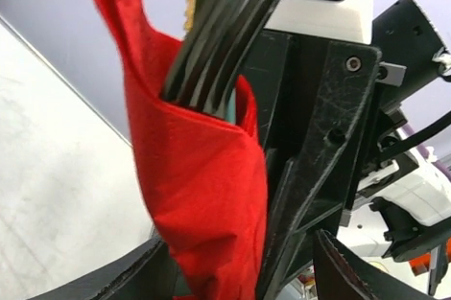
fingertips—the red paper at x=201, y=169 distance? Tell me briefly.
Around 7.5 cm to the red paper at x=201, y=169.
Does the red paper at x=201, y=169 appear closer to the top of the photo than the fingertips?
Yes.
